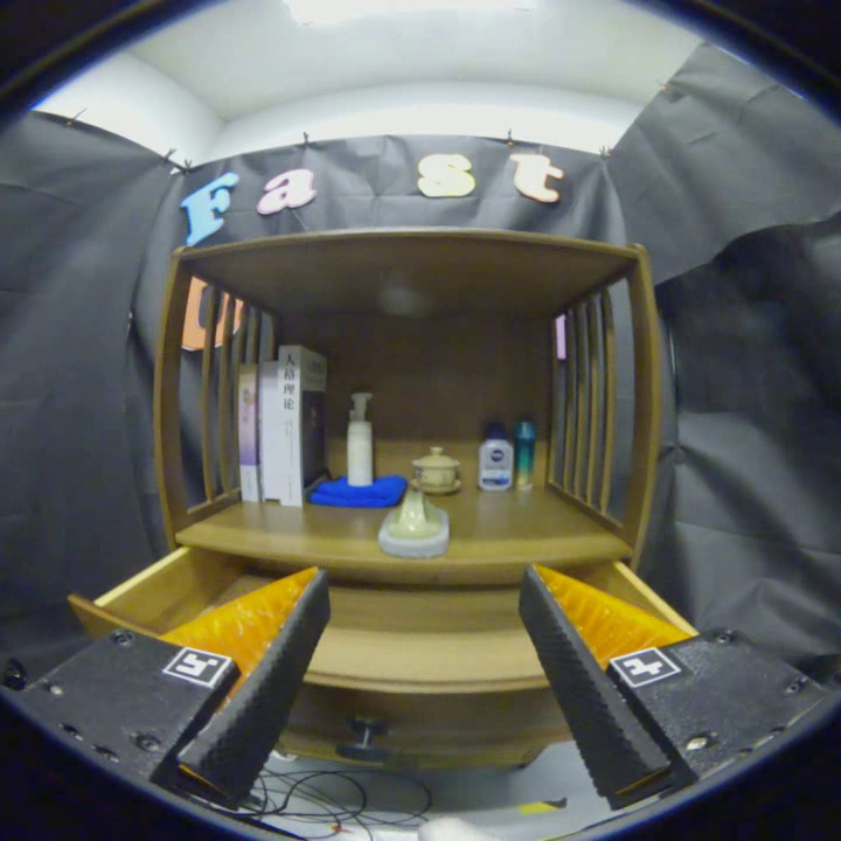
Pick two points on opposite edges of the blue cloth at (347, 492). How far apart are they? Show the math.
Actual span ≈ 14.4 cm
Edge pixels: (312, 493), (404, 491)
Apparent span = √((404 - 312)² + (493 - 491)²) = 92 px
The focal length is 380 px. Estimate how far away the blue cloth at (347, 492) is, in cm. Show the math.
Depth = focal length · actual span / apparent span = 380 · 14.4 / 92 = 59.5 cm
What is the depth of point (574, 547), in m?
0.38
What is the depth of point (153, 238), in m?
0.93
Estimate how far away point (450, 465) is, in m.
0.63
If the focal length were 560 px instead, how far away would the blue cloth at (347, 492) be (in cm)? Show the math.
Depth = focal length · actual span / apparent span = 560 · 14.4 / 92 = 87.7 cm
